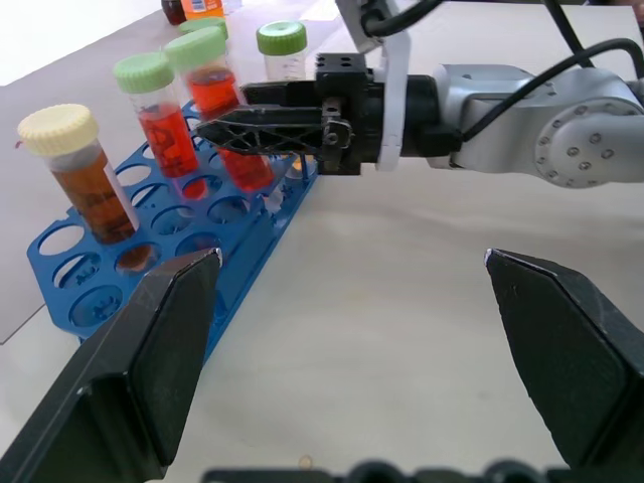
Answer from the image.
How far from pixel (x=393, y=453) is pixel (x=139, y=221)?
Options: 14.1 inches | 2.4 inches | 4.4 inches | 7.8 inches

7.8 inches

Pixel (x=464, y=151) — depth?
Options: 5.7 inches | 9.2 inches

9.2 inches

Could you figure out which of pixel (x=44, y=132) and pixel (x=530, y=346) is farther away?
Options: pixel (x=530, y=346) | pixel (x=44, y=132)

pixel (x=44, y=132)

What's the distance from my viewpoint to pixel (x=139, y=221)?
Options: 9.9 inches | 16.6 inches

9.9 inches

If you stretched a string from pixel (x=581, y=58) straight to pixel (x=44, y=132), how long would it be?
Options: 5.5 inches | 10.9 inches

10.9 inches

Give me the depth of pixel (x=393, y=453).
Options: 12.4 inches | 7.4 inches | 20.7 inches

7.4 inches

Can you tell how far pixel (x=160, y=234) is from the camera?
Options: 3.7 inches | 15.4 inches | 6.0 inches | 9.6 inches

9.6 inches

